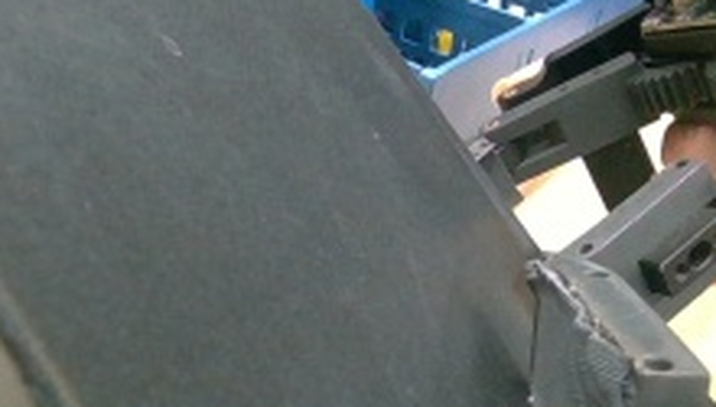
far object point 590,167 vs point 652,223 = point 590,167
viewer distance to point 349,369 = 73 millimetres
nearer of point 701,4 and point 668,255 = point 668,255
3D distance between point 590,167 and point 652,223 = 105 millimetres
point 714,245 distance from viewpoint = 127 millimetres
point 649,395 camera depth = 70 millimetres
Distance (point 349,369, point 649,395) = 31 millimetres
